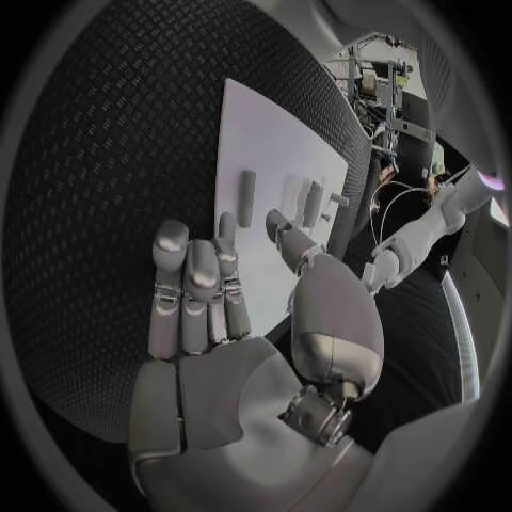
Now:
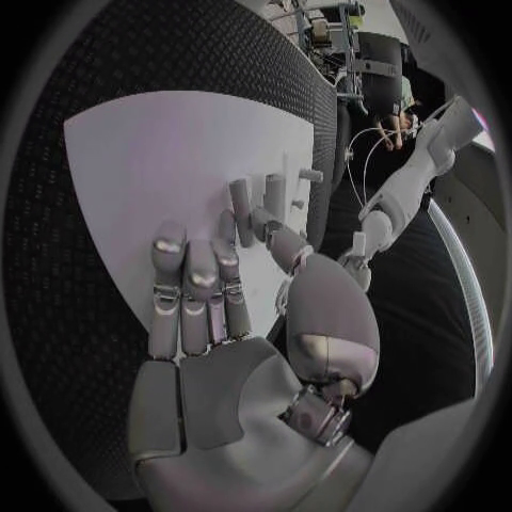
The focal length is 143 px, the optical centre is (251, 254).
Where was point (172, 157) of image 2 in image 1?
[268, 140]
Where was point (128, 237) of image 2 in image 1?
[234, 166]
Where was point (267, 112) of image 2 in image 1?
[318, 142]
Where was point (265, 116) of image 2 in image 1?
[317, 144]
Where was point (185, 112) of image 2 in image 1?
[279, 120]
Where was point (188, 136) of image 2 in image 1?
[278, 134]
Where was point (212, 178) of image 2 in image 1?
[283, 166]
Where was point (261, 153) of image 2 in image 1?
[310, 167]
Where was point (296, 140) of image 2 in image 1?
[332, 169]
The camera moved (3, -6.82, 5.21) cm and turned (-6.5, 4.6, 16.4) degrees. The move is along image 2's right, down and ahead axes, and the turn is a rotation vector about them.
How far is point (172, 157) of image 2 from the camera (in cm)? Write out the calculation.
In image 1: (268, 140)
Lens distortion: too large to triangulate
Estimated depth ≈ 8.1 cm
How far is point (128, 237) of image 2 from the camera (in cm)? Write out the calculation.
In image 1: (234, 166)
Lens distortion: too large to triangulate
Estimated depth ≈ 7.2 cm
